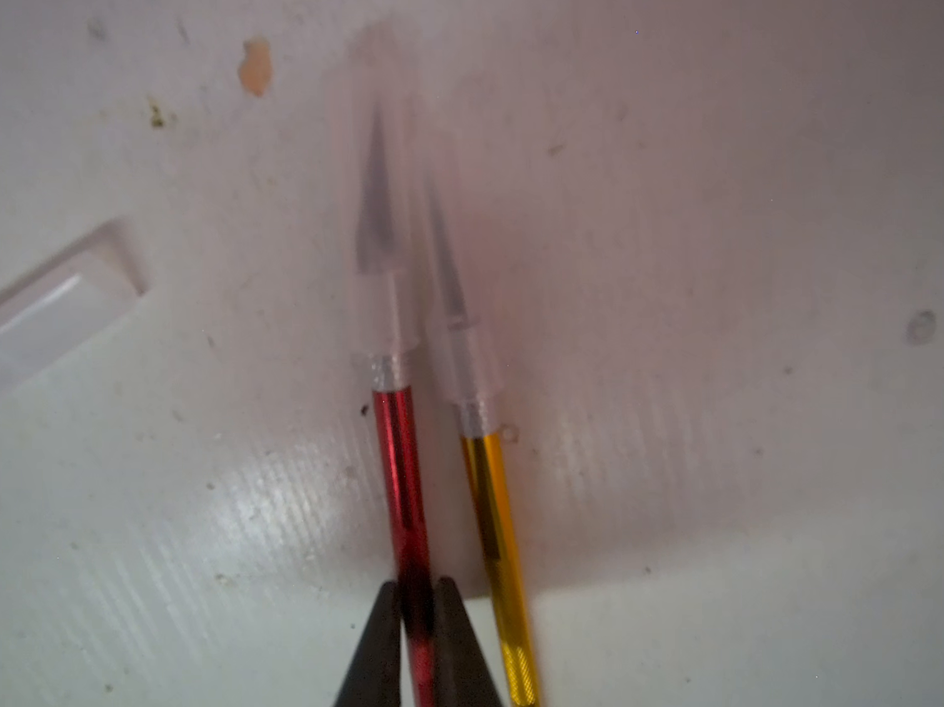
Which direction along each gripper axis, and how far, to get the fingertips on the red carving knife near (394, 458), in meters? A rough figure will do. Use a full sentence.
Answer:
The three-part move needed to put the fingertips on the red carving knife near (394, 458) is 0.01 meters left, 0.03 meters up and 0.00 meters forward.
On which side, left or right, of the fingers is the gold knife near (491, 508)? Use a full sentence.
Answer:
In this image, the gold knife near (491, 508) sits on the gripper's right.
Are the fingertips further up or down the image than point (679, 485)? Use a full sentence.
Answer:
The fingertips are further down in the image.
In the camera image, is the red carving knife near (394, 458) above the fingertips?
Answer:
Yes.
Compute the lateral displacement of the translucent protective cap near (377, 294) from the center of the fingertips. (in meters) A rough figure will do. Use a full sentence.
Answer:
To line the gripper up with the translucent protective cap near (377, 294), it needs to move 0.01 meters left.
